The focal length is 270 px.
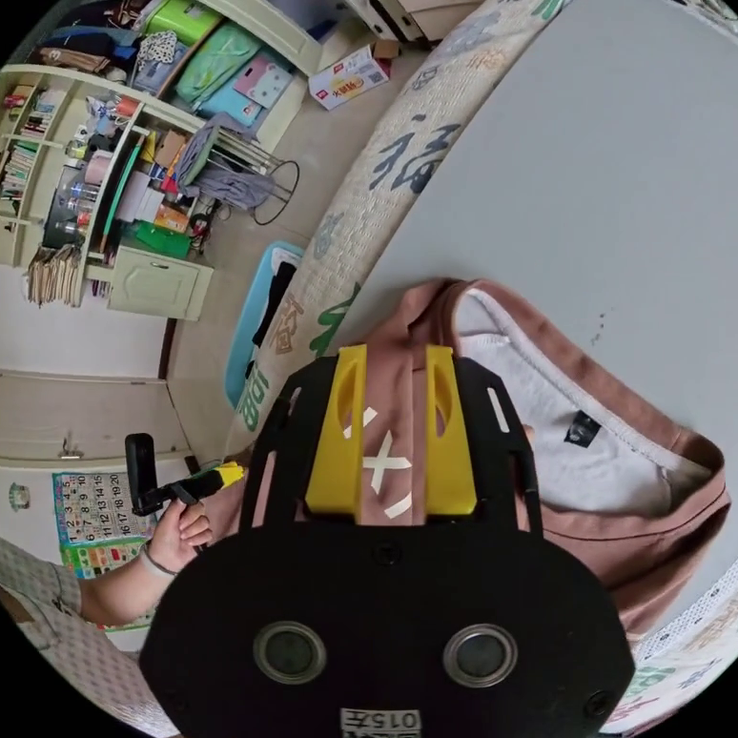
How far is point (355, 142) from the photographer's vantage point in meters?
0.848

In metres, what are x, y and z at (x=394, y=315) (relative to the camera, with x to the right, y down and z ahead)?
(0.020, -0.042, 0.206)

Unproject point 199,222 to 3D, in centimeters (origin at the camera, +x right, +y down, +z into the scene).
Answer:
(-124.8, -100.6, 153.8)

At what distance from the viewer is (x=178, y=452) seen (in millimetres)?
1614

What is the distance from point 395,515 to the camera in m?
0.203

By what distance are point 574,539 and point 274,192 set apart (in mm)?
1565

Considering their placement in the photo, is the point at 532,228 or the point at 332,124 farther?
the point at 332,124

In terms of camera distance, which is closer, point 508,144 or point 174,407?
point 508,144

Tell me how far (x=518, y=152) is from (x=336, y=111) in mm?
1302

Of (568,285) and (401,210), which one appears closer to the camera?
(568,285)

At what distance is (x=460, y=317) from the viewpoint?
0.650 ft

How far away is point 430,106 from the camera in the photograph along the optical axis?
0.228 meters

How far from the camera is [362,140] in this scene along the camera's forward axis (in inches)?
32.76

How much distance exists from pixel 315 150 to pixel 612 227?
51.66 inches

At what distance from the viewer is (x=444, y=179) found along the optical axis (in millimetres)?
216

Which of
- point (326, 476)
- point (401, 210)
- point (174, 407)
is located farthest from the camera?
point (174, 407)

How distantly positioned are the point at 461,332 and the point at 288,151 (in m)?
1.509

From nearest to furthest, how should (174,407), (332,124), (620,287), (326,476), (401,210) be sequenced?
1. (326,476)
2. (620,287)
3. (401,210)
4. (332,124)
5. (174,407)

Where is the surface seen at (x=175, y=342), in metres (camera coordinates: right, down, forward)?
(-1.586, -0.178, 1.883)

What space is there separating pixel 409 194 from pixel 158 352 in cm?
247.8

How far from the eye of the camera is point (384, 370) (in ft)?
0.675

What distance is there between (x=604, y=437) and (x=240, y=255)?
1.582 m

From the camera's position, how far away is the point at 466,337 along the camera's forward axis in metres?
0.192
